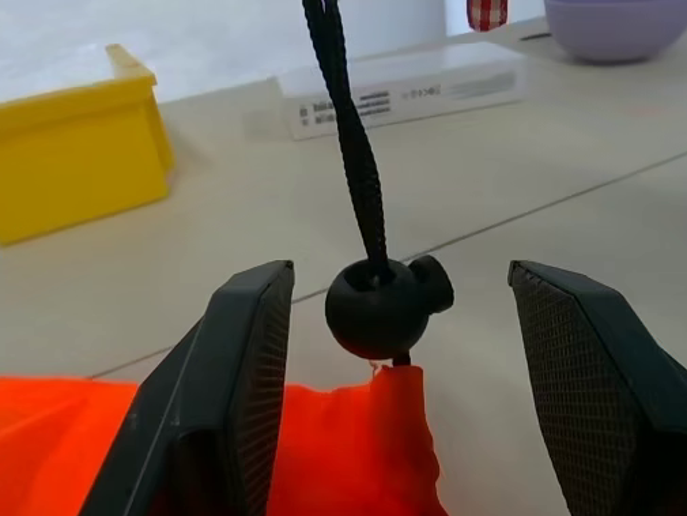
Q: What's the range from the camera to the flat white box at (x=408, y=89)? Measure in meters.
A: Close to 0.400 m.
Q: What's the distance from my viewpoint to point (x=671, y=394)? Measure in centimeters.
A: Maybe 6.3 cm.
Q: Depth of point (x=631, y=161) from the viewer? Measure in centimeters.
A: Roughly 30.9 cm.
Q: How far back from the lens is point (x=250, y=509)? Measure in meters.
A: It's about 0.072 m away.
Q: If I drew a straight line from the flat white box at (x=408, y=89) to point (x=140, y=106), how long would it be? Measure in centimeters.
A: It's about 19.3 cm.
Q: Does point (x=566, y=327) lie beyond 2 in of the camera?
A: yes
